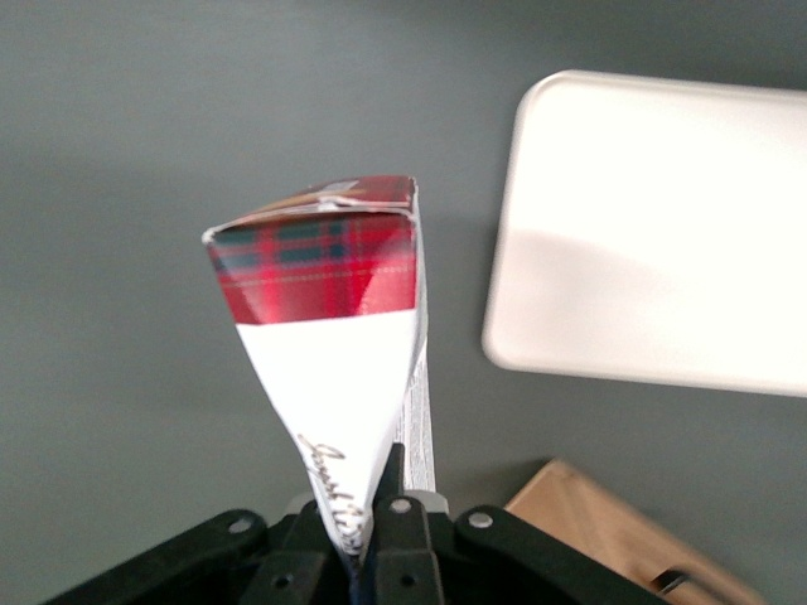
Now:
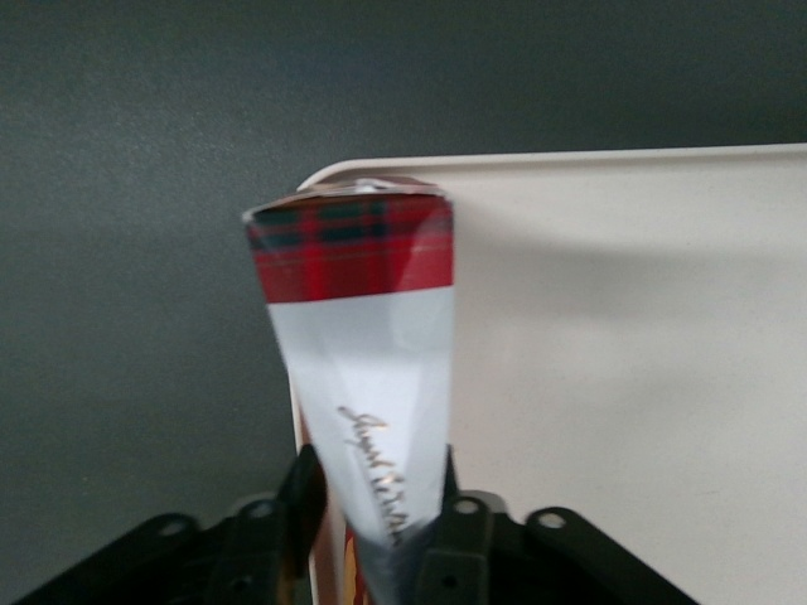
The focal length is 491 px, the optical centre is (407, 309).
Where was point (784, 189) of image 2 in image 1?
[785, 117]
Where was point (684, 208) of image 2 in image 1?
[729, 120]
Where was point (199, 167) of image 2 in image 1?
[491, 64]
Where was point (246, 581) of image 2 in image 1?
on the gripper
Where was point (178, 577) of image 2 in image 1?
on the gripper
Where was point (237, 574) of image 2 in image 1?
on the gripper
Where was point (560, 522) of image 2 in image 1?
on the gripper
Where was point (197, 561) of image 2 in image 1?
on the gripper
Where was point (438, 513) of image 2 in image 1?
on the gripper
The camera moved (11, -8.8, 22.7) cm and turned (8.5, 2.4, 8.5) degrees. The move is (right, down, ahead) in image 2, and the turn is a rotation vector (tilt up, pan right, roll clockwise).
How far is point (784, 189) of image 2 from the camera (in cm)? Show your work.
Same point in image 1: (785, 117)
Lens distortion: small
With the camera's turn undone = (785, 117) rotated by (-8.5, -2.4, -8.5) degrees = (711, 154)
Disparity in x = 711 - 784 = -73 px
Pixels from centre = 711 - 407 = 304 px
Depth = (focal length * move right - pixels from centre * move ahead) / disparity = (491 * 11 - 304 * 22.7) / (-73) = (5401 - 6900.8) / (-73) = -1499.8 / (-73) = 20.5 cm
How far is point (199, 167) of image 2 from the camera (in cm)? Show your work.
Same point in image 1: (491, 64)
Lens distortion: small
With the camera's turn undone = (491, 64) rotated by (-8.5, -2.4, -8.5) degrees = (436, 143)
Disparity in x = 436 - 199 = 237 px
Pixels from centre = 436 - 407 = 29 px
Depth = (focal length * move right - pixels from centre * move ahead) / disparity = (491 * 11 - 29 * 22.7) / 237 = (5401 - 658.3) / 237 = 4742.7 / 237 = 20.0 cm
